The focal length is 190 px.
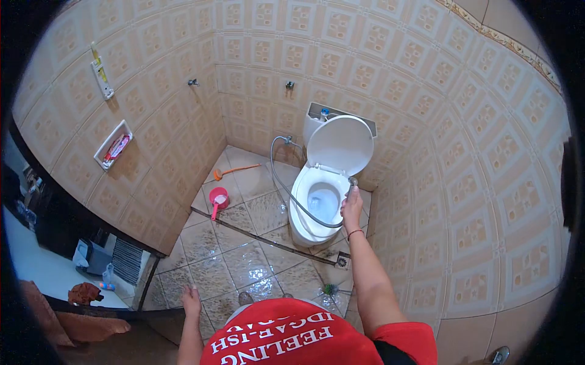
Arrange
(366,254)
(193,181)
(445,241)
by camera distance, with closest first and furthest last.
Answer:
(366,254) < (445,241) < (193,181)

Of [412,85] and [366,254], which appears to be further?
[412,85]

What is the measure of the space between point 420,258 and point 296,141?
1.144m

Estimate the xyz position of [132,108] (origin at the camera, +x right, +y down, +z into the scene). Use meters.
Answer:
(-0.713, -0.343, 0.574)

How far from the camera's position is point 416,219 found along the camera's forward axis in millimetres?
826

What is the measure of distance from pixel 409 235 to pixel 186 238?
154.9 cm

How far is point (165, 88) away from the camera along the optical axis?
27.97 inches

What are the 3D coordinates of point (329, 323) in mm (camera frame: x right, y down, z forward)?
(68, 235, 244)

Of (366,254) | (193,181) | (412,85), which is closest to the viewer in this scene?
(366,254)

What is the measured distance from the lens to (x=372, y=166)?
146.4 cm

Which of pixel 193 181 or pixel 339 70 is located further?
pixel 193 181

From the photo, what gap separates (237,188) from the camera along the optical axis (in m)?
1.517

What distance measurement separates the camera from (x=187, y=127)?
1.023m

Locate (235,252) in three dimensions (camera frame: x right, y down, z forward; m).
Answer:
(-0.407, 0.517, 1.309)

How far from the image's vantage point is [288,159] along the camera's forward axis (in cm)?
161.9

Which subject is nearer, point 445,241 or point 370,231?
point 445,241

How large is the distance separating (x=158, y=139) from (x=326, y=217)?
109.6 centimetres

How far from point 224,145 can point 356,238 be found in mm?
1511

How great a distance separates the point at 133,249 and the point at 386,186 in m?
2.156

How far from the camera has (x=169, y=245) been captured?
1.181 metres

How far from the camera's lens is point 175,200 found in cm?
113.8

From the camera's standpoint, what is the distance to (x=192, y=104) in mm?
981

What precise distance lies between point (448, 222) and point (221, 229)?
146.5cm
